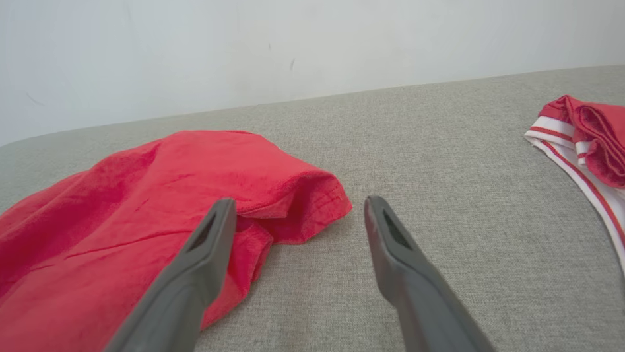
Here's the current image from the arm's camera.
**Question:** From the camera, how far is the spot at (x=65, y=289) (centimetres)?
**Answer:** 16 cm

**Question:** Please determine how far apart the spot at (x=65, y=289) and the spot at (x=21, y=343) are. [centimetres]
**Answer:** 3 cm

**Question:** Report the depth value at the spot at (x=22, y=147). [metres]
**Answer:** 0.43 m

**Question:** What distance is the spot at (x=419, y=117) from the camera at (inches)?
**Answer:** 12 in

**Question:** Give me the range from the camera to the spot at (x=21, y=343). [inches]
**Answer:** 5 in

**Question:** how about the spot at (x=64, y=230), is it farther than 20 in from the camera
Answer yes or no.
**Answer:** No

